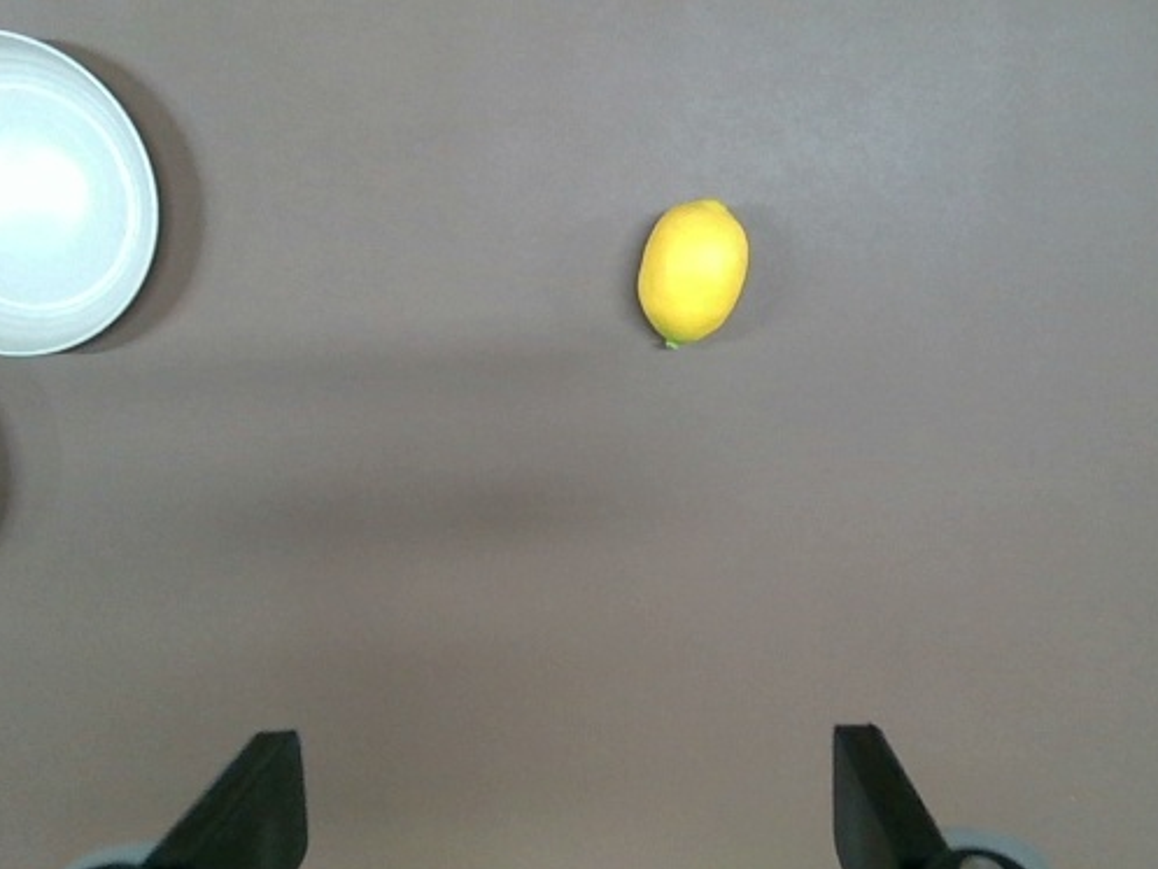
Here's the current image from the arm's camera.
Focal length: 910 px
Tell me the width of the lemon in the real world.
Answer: 6.4 cm
